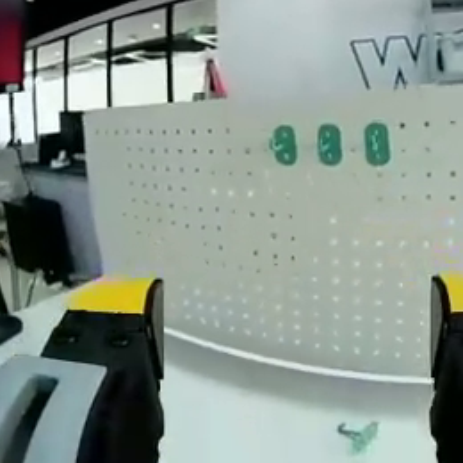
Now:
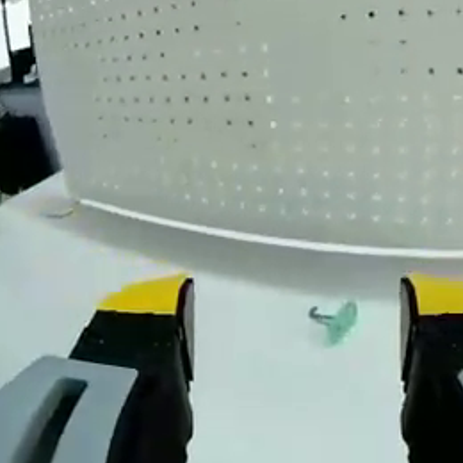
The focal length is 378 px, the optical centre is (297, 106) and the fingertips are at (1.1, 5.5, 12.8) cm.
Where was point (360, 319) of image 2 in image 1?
[381, 434]
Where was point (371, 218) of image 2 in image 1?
[394, 339]
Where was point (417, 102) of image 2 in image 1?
[440, 247]
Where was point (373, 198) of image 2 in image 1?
[397, 322]
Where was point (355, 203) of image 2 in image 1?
[380, 327]
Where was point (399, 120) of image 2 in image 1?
[423, 260]
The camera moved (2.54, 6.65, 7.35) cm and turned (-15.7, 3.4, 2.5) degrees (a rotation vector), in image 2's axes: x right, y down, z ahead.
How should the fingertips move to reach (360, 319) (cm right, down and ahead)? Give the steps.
Same point in image 1: (381, 434)
Lens distortion: too large to triangulate
Estimated depth: about 29.9 cm
Right of the camera: about 5.6 cm
Down from the camera: about 19.3 cm
From the fingertips = (right, down, depth) - fingertips = (5.6, 19.3, 29.9) - (1.1, 5.5, 12.8) = (4.5, 13.8, 17.1) cm
Is that point where the fingertips would close? no
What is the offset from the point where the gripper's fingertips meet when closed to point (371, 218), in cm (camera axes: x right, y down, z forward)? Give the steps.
Same point in image 1: (394, 339)
Lens distortion: too large to triangulate
Estimated depth: about 38.1 cm
Right of the camera: about 7.7 cm
Down from the camera: about 11.8 cm
From the fingertips = (right, down, depth) - fingertips = (7.7, 11.8, 38.1) - (1.1, 5.5, 12.8) = (6.6, 6.3, 25.3) cm
Is that point where the fingertips would close? no
